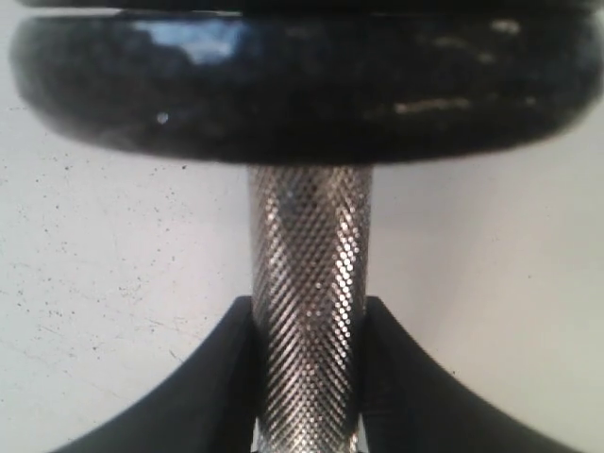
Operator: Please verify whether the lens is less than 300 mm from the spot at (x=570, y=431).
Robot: Yes
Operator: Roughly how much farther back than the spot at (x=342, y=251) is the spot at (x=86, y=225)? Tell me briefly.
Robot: Something like 80 mm.
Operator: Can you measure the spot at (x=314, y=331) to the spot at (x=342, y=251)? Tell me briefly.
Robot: 16 mm or so.
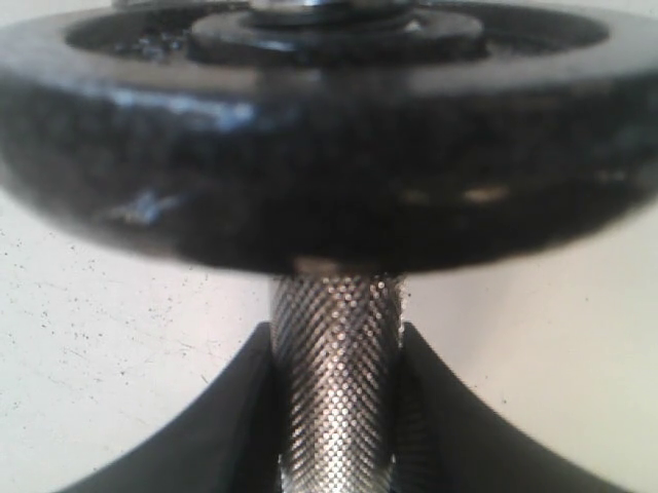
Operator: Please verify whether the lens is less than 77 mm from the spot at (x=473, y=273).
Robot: No
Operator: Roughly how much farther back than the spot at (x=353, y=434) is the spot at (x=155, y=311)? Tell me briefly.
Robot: Something like 93 mm.
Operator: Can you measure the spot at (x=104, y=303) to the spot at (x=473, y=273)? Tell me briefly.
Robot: 129 mm or so.
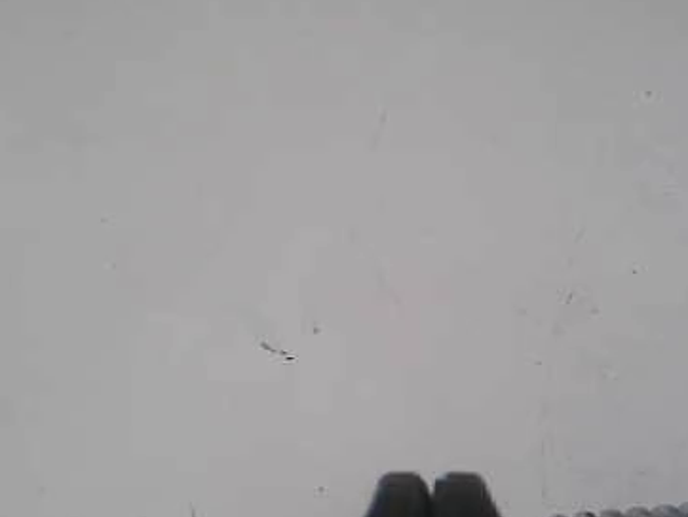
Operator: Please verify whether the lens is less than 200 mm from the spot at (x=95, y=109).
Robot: No
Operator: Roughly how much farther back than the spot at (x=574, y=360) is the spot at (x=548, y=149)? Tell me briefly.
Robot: Something like 99 mm.
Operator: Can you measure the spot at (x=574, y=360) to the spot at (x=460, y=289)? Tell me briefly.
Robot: 51 mm or so.
